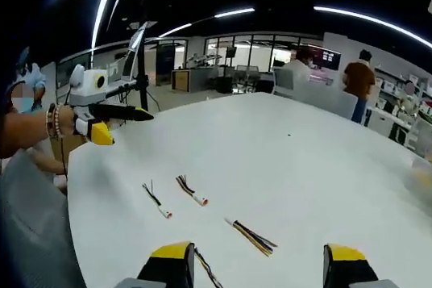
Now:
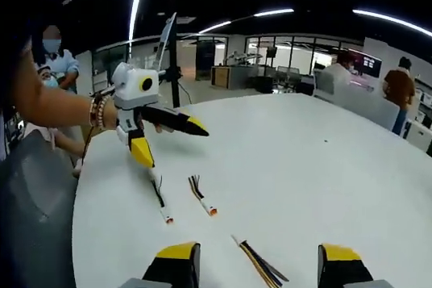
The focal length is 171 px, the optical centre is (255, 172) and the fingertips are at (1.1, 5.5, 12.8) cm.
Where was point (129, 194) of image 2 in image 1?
[123, 199]
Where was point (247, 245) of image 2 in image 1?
[238, 223]
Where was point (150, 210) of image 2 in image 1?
[147, 209]
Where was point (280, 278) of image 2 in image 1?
[270, 245]
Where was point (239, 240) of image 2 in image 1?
[232, 220]
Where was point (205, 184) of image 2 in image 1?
[192, 181]
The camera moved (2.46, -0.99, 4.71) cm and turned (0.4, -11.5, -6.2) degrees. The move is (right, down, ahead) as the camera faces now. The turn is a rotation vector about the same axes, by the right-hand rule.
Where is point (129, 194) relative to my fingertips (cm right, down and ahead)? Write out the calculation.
Same point in image 1: (123, 199)
Lens distortion: too large to triangulate
Estimated depth ≈ 22.0 cm
Right of the camera ≈ -20.4 cm
Down from the camera ≈ 3.7 cm
From the fingertips = (right, down, depth) - fingertips = (-20.4, 3.7, 22.0) - (1.1, 5.5, 12.8) = (-21.5, -1.8, 9.2) cm
Between the fingers? no
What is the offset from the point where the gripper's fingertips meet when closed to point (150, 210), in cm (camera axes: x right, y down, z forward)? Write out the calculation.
Same point in image 1: (147, 209)
Lens distortion: large, but it has little effect on this depth
With the camera's turn undone = (147, 209) rotated by (-0.4, 11.5, 6.2) degrees = (187, 198)
Disparity in x = 187 - 150 = 37 px
Pixels from centre = 187 - 255 = -68 px
Depth = (focal length × move right - pixels from centre × move ahead) / disparity = (171 × 2.46 - (-68) × 4.71) / 37 = (420.66 - (-320.28)) / 37 = 740.94 / 37 = 20.0 cm
Right of the camera ≈ -14.5 cm
Down from the camera ≈ 5.3 cm
From the fingertips = (right, down, depth) - fingertips = (-14.5, 5.3, 20.0) - (1.1, 5.5, 12.8) = (-15.6, -0.2, 7.2) cm
Between the fingers? no
